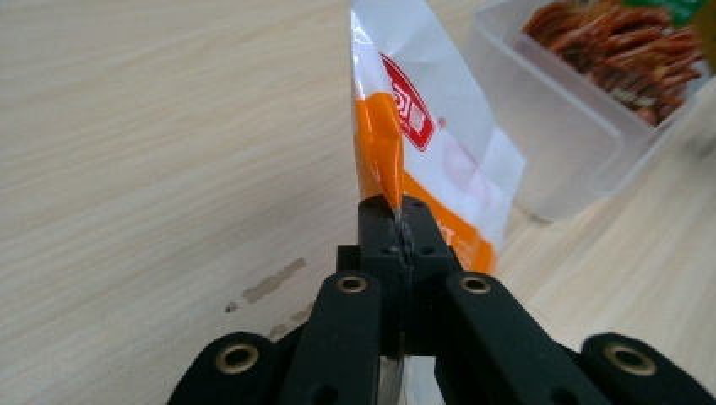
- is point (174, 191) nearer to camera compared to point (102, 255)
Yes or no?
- no
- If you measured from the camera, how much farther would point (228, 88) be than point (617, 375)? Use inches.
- Point (228, 88) is farther by 9 in.
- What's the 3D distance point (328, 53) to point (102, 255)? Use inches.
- Around 9 in, point to point.
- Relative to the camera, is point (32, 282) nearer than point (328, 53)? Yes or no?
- yes
